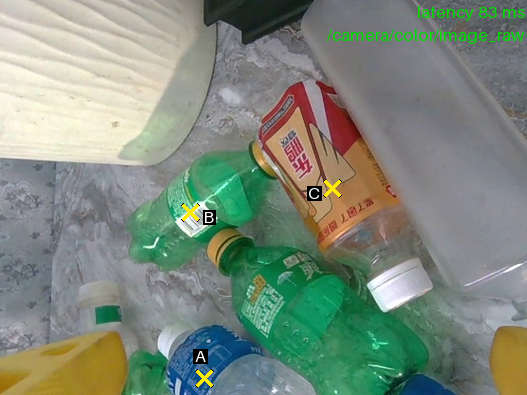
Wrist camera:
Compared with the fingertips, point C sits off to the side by 0.013 metres to the right.
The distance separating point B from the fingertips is 0.196 metres.
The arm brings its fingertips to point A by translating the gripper 0.067 metres to the left, 0.133 metres down and 0.102 metres forward.
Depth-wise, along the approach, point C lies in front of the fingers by 0.105 metres.
